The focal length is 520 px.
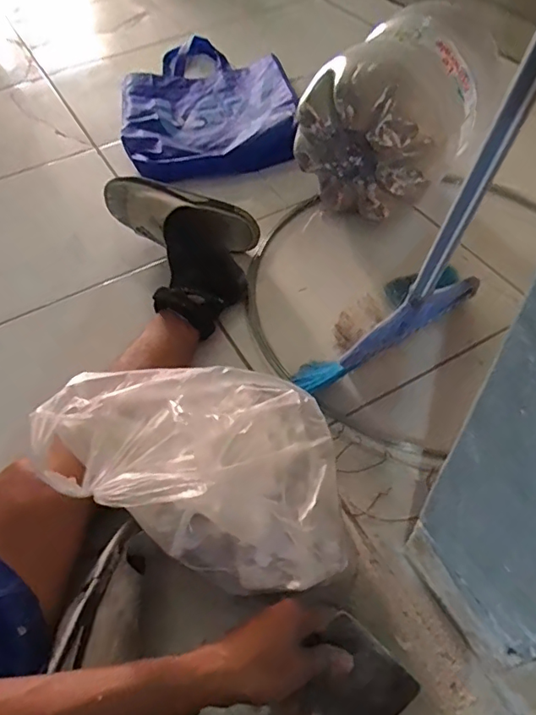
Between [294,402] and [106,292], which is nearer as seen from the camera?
[294,402]

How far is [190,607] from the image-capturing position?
1.777 feet

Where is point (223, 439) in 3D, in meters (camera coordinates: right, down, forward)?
(-0.038, 0.070, 0.444)

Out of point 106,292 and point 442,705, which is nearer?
point 442,705

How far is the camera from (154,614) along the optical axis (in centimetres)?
50.1

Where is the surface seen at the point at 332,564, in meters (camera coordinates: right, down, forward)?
(0.055, 0.176, 0.440)

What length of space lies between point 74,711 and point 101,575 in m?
0.140

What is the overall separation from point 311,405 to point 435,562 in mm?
184

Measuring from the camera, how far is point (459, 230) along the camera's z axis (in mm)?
440

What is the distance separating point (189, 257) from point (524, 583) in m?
0.577

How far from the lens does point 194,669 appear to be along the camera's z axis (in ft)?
1.175

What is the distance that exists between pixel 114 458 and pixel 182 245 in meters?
0.397

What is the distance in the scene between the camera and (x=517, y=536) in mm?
335

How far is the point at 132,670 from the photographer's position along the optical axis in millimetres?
352

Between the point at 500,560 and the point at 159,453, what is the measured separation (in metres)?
0.283

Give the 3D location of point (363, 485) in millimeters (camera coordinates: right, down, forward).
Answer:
(108, 146, 588)

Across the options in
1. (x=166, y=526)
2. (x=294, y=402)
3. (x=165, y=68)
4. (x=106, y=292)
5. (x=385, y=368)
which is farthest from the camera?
(x=165, y=68)

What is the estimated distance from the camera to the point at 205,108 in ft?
3.835

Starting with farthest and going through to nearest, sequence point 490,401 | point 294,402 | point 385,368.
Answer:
1. point 385,368
2. point 294,402
3. point 490,401

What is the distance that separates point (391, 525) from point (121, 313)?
0.515m

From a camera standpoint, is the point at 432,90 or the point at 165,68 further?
the point at 165,68

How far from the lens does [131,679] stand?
0.346 meters

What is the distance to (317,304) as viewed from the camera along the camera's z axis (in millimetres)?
781
